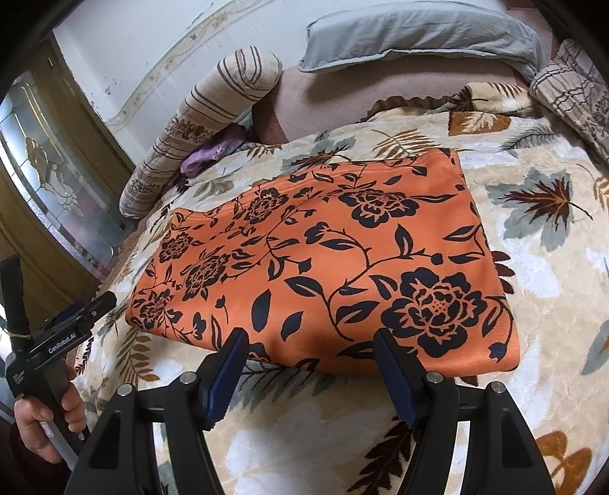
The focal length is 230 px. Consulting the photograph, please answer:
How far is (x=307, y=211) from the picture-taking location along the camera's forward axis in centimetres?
24.7

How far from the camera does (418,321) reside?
142 mm

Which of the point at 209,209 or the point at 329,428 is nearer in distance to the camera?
the point at 329,428

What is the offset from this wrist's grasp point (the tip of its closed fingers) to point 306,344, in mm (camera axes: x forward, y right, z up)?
(29, -3, -17)

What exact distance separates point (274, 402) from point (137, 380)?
22.6cm

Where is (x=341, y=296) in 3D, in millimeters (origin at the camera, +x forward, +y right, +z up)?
(171, 24, -20)

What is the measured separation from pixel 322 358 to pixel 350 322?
0.032m

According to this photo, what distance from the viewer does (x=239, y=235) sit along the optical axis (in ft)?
0.968

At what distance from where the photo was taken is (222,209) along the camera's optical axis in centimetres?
39.4

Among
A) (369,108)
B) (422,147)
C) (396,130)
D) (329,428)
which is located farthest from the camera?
(369,108)

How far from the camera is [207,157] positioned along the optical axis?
555 mm

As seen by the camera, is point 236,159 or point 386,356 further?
point 236,159

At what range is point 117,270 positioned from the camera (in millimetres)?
572

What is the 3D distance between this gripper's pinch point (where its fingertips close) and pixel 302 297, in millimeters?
49

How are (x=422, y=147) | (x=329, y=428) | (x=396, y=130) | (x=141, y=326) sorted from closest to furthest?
(x=329, y=428), (x=141, y=326), (x=422, y=147), (x=396, y=130)

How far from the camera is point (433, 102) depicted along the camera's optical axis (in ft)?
1.104

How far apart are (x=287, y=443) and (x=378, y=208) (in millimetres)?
219

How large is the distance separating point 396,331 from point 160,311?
0.277 m

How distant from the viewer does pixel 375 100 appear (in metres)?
0.406

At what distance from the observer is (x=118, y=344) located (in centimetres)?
30.2

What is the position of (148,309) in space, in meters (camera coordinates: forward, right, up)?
(0.285, -0.238, -0.060)

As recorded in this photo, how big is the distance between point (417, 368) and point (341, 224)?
6.11 inches

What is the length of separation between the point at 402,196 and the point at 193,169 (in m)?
0.599

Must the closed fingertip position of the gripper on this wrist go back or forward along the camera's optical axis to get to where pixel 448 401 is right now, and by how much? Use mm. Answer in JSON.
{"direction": "back", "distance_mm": 71}

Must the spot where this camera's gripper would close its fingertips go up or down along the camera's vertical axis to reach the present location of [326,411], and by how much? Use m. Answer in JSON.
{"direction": "down", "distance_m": 0.067}

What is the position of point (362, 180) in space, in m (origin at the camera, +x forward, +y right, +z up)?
(0.272, 0.067, 0.109)

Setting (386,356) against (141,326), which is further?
(141,326)
